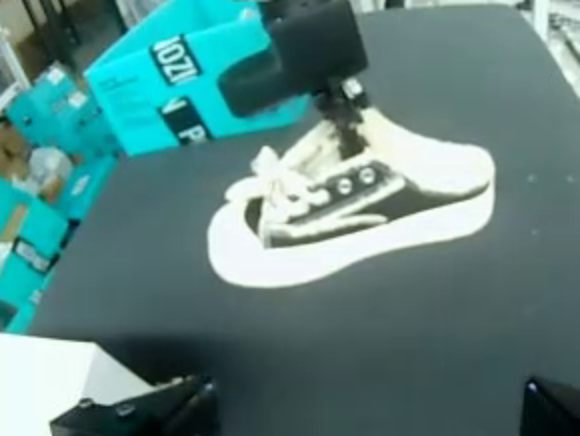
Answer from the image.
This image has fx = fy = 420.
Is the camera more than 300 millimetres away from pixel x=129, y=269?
Yep.
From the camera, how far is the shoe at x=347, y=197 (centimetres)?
About 31.5 centimetres.
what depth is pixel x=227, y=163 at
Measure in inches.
About 21.1 inches.
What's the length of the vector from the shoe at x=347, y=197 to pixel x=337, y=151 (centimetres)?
About 4.3 centimetres.
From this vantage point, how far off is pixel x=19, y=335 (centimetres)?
About 115.9 centimetres.
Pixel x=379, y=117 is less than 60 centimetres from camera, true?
Yep.
